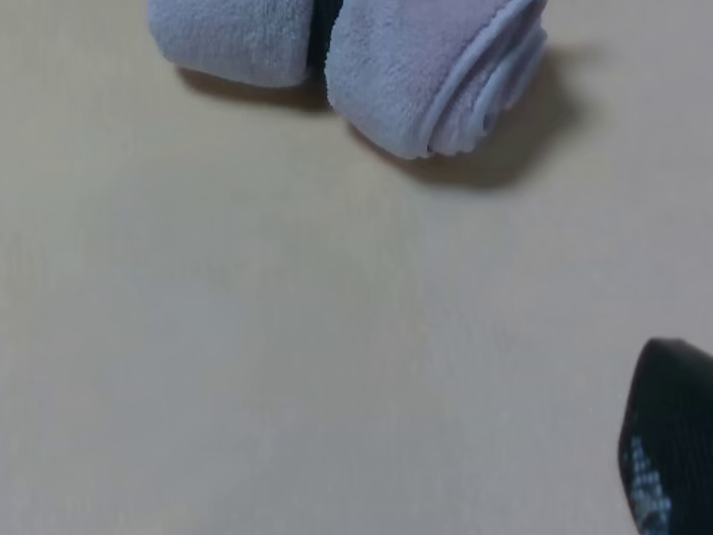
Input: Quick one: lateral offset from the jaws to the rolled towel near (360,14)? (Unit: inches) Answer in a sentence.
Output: Centering the tool tip on the rolled towel near (360,14) calls for a sideways translation of 1.7 inches to the right.
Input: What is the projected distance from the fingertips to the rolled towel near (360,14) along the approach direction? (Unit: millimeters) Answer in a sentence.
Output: In the pointing direction, the distance still to close between the jaws and the rolled towel near (360,14) is 274 millimeters.
